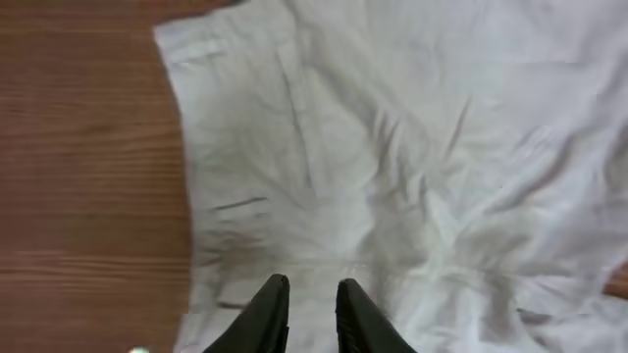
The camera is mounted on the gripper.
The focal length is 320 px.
1. I'm checking: the spot at pixel <294, 16> further than 20 inches from the camera? (Y/N)
N
2. Depth estimate for the wrinkled cloth at <412, 147>, please. (in inches)
11.6 inches
3. How far away does the spot at pixel <265, 272> sit from the point where this was shot (inches)?
12.0 inches
